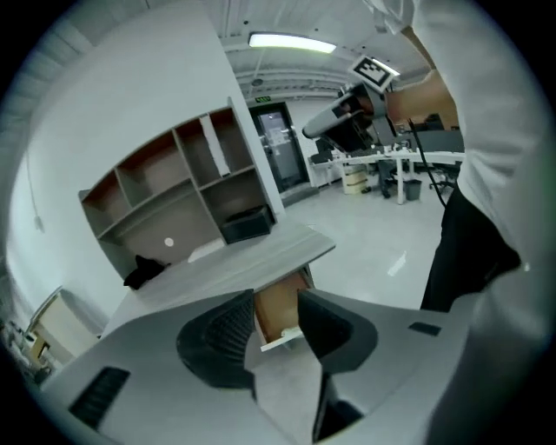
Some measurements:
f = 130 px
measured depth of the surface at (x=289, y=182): 340.1 centimeters
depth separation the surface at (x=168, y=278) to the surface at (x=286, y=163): 275.9 centimeters
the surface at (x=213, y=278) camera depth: 38.2 centimeters
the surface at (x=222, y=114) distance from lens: 43.6 centimeters
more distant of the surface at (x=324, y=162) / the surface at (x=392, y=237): The surface at (x=324, y=162)
